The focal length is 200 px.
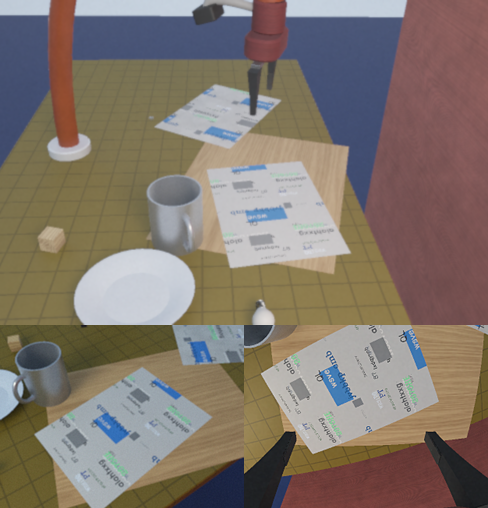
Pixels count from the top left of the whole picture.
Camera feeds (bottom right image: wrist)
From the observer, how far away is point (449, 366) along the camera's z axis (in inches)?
13.78

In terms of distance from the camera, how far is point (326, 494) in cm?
82.1

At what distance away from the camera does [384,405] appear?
38.0 centimetres

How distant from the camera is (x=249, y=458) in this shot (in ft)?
1.435

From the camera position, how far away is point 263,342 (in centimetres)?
21.6

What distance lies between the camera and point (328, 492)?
32.58 inches

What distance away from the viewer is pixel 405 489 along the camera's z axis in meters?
0.727

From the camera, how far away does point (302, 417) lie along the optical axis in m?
0.385

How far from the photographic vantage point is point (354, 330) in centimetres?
31.2
